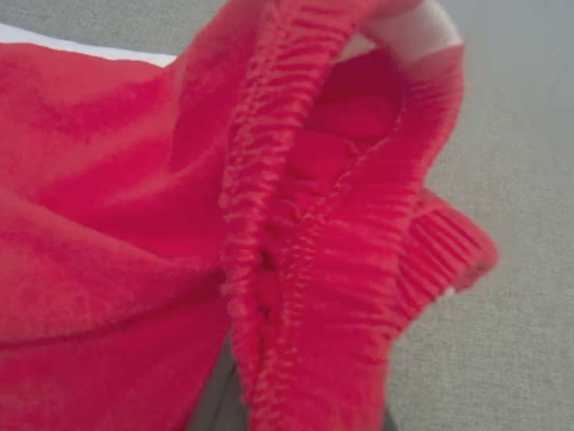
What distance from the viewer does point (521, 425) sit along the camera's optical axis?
0.162m

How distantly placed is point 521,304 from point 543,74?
0.438m

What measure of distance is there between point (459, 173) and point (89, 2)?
231 millimetres

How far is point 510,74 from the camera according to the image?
51.1 cm

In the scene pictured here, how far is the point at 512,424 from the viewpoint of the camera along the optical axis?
6.37 inches

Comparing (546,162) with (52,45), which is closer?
(52,45)

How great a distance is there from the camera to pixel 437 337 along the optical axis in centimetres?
17.1

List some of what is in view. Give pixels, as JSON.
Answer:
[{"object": "gathered elastic waistband", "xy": [325, 180]}]

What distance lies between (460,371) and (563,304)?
7.7 centimetres

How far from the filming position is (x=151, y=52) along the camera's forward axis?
211mm

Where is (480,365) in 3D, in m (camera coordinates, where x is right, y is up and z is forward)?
(0.087, -0.068, 0.171)

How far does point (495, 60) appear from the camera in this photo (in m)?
0.502

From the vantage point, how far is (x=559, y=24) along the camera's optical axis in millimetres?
447

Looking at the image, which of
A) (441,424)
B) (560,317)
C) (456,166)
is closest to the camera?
(441,424)

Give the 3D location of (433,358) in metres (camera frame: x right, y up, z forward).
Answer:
(0.064, -0.063, 0.167)

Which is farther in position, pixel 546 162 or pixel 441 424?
pixel 546 162

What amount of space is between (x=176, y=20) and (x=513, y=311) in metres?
0.242

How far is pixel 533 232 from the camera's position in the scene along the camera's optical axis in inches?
8.48
